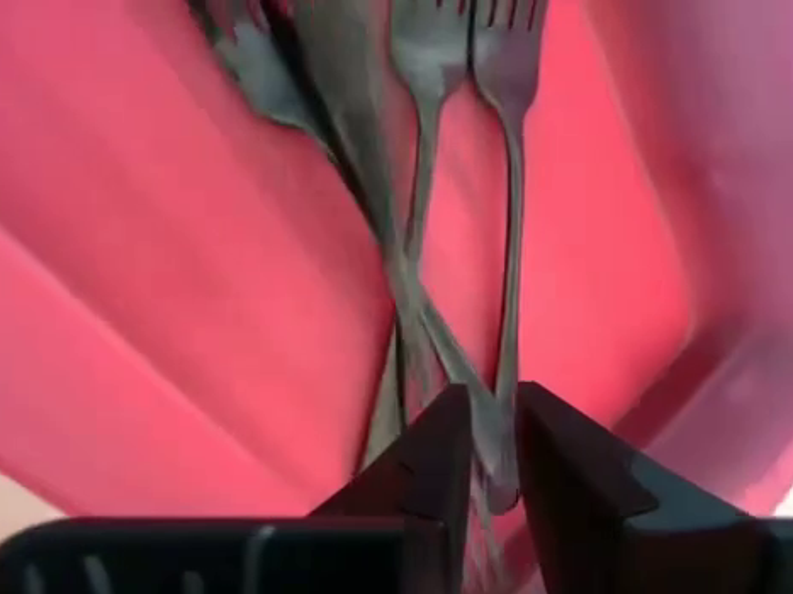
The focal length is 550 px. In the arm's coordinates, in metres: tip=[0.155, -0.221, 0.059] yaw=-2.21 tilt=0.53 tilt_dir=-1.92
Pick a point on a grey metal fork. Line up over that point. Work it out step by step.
Grey metal fork: pixel (416, 287)
Going straight down, the gripper lands at: (376, 332)
Gap right in the picture ≈ 0.011 m
Gap up in the picture ≈ 0.013 m
Picture right, in the arm's axes = (cos(yaw), sin(yaw)) = (cos(-2.21), sin(-2.21)) = (-0.597, -0.803)
Picture up, in the arm's axes = (-sin(yaw), cos(yaw)) = (0.803, -0.597)
Move = gap right × picture right + gap up × picture up = 0.011 × (-0.597, -0.803) + 0.013 × (0.803, -0.597) = (0.004, -0.017) m
Goal = tip + move = (0.155, -0.221) + (0.004, -0.017) = (0.159, -0.238) m
Distance to move = √(0.004² + (-0.017)²) = 0.017 m
Lined up already (within 0.02 m)? 0.017 < 0.02, so yes
